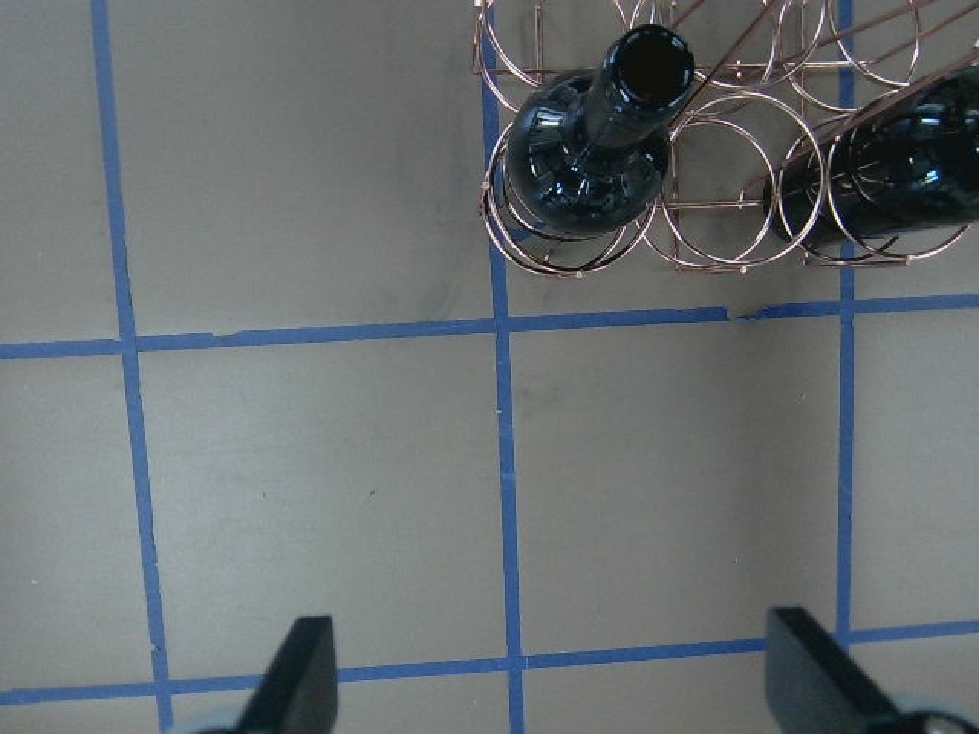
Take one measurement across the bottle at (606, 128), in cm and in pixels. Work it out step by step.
True span ~ 6.4 cm
Endpoints: (523, 104), (667, 146)
Span in pixels = sqrt((667 - 523)**2 + (146 - 104)**2) = 150 px
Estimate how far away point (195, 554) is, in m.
0.48
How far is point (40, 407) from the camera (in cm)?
46.3
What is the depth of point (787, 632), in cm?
13.5
